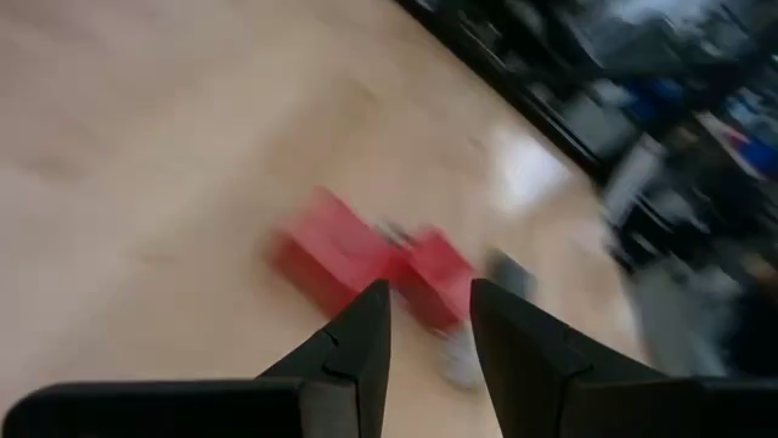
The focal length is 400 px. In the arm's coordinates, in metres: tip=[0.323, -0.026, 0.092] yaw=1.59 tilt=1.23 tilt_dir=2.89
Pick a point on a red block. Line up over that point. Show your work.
Red block: at (333, 256)
Where the gripper would land: (275, 401)
Offset right in the image ≈ 0.003 m
Offset up in the image ≈ 0.062 m
Image right, in the arm's axes = (cos(yaw), sin(yaw)) = (cos(1.59), sin(1.59)) = (-0.019, 1.000)
Image up, in the arm's axes = (-sin(yaw), cos(yaw)) = (-1.000, -0.019)
Move = offset right · image right + offset up · image up = 0.003 · (-0.019, 1.000) + 0.062 · (-1.000, -0.019) = (-0.062, 0.002) m
Goal = tip + move = (0.323, -0.026) + (-0.062, 0.002) = (0.261, -0.024) m
Length of the move = √((-0.062)² + 0.002²) = 0.062 m
Lined up to begin with (within 0.02 m)? 0.062 ≥ 0.02, so no
